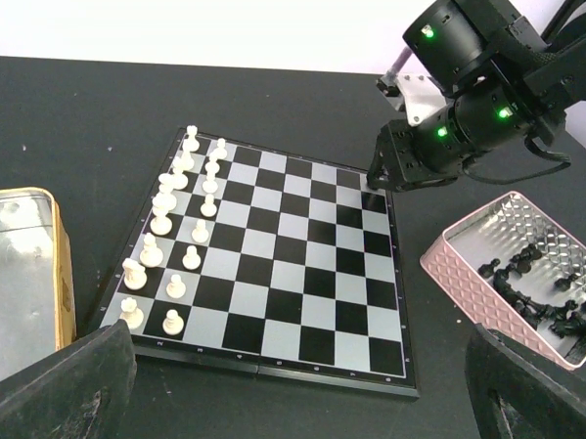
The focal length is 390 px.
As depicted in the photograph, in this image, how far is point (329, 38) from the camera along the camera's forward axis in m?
0.663

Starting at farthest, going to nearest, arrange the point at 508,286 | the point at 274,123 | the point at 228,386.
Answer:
the point at 274,123
the point at 508,286
the point at 228,386

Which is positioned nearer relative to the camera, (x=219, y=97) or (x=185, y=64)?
(x=219, y=97)

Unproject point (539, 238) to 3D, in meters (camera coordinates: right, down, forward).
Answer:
(0.317, 0.024, 0.485)

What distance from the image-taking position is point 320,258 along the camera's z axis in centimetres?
39.1

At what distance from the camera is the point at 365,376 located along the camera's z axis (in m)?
0.323

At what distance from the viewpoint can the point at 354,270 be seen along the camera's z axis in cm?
39.1

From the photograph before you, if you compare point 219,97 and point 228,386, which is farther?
point 219,97

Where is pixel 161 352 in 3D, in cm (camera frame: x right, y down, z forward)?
(-10.2, 10.4, 30.1)

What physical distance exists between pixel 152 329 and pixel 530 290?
41.7 centimetres

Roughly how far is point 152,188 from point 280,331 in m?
0.205

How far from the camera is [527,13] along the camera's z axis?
2.448 feet

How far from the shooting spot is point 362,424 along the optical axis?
31.2 centimetres

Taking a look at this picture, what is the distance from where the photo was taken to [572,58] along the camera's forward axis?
0.231 meters

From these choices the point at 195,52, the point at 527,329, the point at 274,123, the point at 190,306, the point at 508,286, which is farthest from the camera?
the point at 195,52

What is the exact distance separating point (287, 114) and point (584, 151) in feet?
1.901

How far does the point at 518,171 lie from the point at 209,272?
1.733 feet

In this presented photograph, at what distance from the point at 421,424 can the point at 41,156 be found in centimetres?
46.2

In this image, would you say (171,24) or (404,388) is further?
(171,24)

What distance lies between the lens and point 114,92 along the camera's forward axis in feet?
1.686

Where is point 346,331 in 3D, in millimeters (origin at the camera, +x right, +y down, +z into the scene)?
(49, 101, 346)

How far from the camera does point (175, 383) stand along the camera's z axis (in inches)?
11.84

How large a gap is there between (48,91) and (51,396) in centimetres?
53.8
